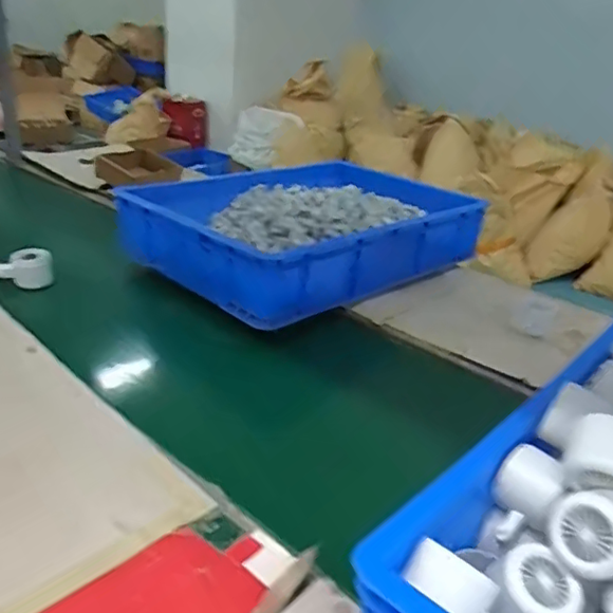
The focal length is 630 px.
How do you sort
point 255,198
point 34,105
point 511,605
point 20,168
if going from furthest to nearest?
point 34,105 > point 20,168 > point 255,198 > point 511,605

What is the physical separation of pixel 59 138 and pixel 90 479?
1495 mm

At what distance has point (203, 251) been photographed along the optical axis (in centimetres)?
93.7

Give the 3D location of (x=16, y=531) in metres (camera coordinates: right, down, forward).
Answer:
(-0.260, 0.201, 0.567)

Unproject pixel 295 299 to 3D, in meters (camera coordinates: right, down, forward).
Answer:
(-0.016, -0.011, 0.936)

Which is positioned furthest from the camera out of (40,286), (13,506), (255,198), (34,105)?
(34,105)

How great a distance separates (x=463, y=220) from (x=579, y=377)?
23.10 inches

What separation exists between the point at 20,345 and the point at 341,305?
1.536 ft

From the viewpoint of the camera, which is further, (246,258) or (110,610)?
(246,258)

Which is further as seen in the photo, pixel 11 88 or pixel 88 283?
pixel 11 88

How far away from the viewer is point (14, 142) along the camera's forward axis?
1.878 m

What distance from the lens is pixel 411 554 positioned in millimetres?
436

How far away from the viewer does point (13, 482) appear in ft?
2.056

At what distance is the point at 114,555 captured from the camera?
550 millimetres

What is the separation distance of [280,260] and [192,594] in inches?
18.59

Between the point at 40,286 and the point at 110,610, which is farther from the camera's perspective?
the point at 40,286

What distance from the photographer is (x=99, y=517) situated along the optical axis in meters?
0.589

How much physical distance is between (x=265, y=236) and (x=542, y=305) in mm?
472

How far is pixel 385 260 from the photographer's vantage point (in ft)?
3.433

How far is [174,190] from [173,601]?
79.4 centimetres

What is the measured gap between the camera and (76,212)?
57.32 inches

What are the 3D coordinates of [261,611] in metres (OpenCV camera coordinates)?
(-0.035, 0.240, 0.497)

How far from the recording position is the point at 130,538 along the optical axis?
0.564 m
